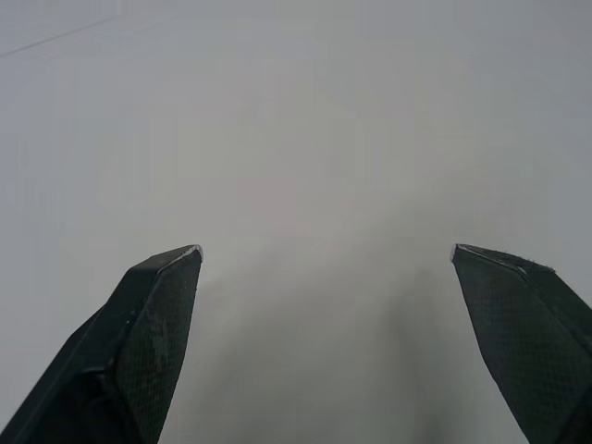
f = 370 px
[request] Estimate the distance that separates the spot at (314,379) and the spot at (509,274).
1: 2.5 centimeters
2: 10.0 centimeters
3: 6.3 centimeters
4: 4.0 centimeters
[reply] 3: 6.3 centimeters
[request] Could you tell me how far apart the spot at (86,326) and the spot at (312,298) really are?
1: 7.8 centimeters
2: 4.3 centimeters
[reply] 1: 7.8 centimeters
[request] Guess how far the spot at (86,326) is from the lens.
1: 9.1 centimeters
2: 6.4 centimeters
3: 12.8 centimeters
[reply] 2: 6.4 centimeters
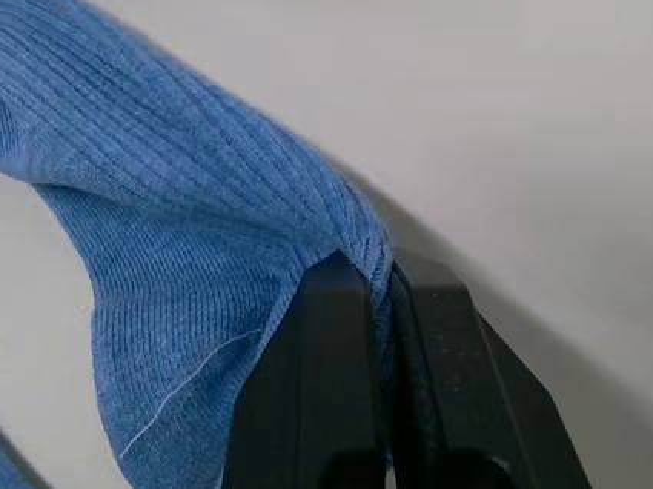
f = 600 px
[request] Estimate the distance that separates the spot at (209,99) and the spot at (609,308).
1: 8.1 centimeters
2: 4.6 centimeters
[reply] 1: 8.1 centimeters
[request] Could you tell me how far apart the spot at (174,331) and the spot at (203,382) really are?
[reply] 1.1 centimeters
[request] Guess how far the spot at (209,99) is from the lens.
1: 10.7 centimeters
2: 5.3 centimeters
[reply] 1: 10.7 centimeters
